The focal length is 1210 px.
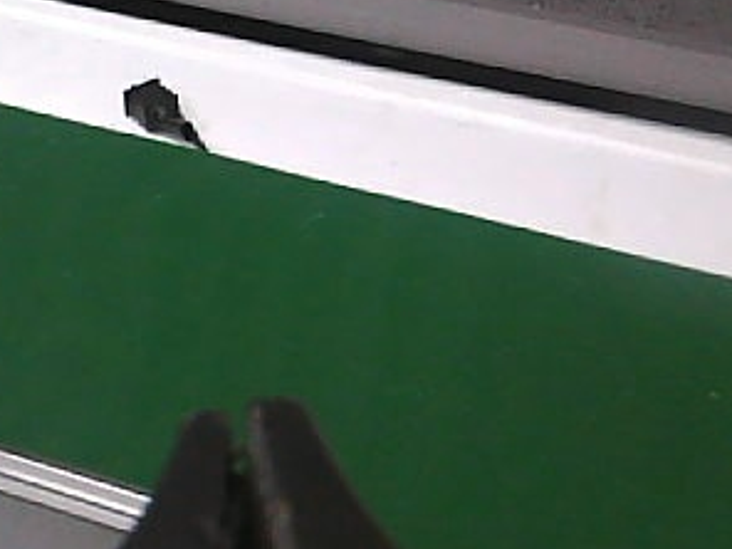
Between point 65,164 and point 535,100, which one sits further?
point 535,100

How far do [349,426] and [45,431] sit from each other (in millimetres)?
91

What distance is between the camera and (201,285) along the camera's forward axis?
0.408 metres

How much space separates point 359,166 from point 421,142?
0.036 meters

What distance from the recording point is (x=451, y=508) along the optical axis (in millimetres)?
358

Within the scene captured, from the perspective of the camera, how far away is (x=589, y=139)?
593 mm

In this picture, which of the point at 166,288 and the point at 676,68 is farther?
the point at 676,68

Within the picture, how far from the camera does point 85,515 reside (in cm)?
36.1

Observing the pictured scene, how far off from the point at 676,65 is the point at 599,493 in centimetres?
28.6

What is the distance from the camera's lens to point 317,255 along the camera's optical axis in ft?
1.388

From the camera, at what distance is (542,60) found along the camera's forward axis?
60.6 cm

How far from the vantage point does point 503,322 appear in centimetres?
40.9

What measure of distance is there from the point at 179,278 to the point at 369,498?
0.103 metres

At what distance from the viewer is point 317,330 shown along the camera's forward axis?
399 mm

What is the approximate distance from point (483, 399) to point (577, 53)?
0.871 ft

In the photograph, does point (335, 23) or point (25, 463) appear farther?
point (335, 23)

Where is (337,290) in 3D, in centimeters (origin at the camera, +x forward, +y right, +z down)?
(41.2, -1.0, 0.5)

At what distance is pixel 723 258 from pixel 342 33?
21.6 cm

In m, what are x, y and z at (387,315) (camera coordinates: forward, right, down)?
(0.407, 0.007, 0.013)

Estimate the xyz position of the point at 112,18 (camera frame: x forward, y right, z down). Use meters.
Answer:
(0.635, -0.135, -0.137)

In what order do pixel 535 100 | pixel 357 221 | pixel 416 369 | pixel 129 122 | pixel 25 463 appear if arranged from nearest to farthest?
pixel 25 463 < pixel 416 369 < pixel 357 221 < pixel 129 122 < pixel 535 100

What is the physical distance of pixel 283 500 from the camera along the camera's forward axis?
94 mm

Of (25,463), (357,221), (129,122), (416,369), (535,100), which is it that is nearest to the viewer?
(25,463)
